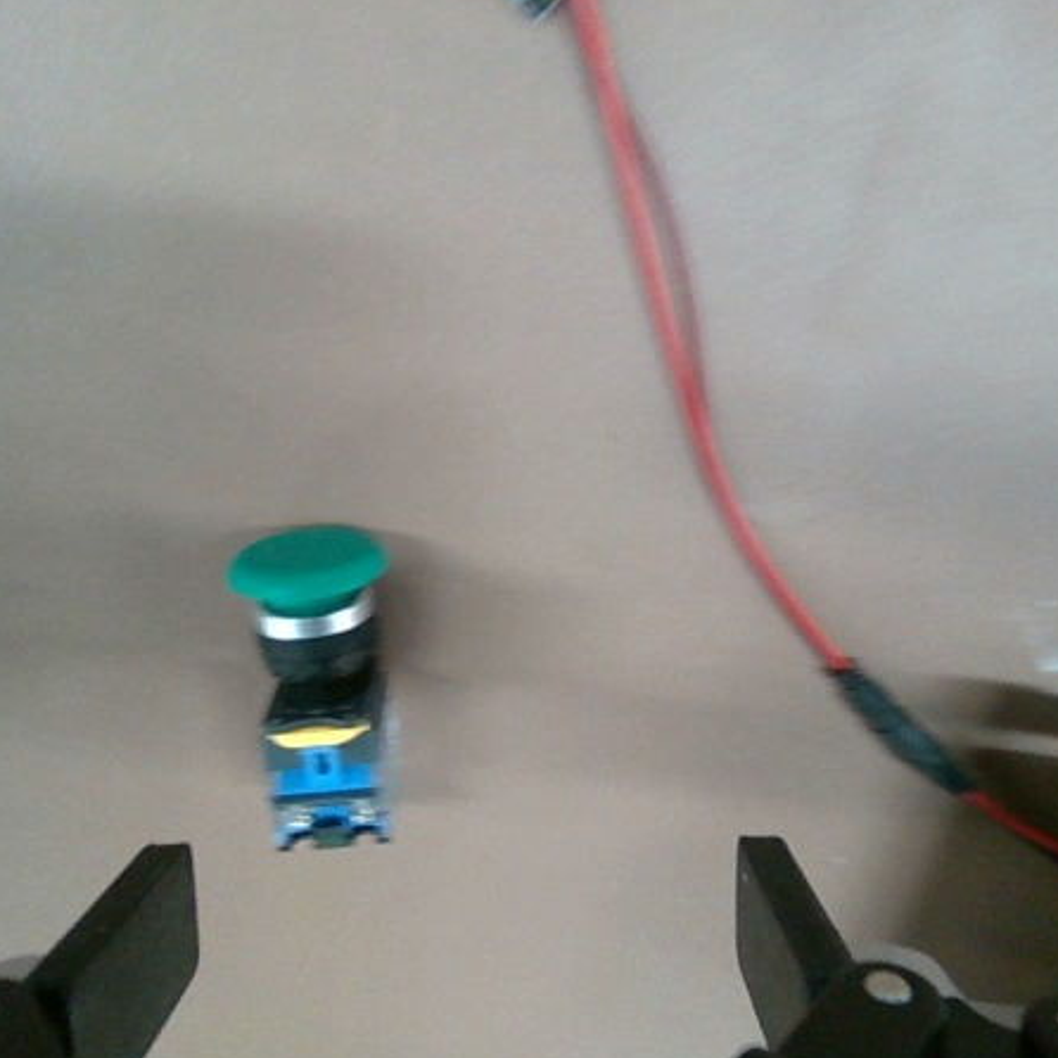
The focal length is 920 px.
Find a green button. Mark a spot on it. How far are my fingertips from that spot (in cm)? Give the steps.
Where the fingertips would meet: at (471, 860), depth ≈ 16.4 cm
Green button: at (309, 572), depth ≈ 21.8 cm
Forward = object depth − fingertip depth = 21.8 − 16.4 = 5.4 cm
Right of the fingertips ≈ -4.2 cm
Down from the fingertips ≈ -4.8 cm
Total distance = √(forward² + right² + down²) = √(5.4² + (-4.2)² + (-4.8)²) = 8.4 cm
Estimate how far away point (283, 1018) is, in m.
0.30
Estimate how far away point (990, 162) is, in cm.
22.7
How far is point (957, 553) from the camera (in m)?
0.26
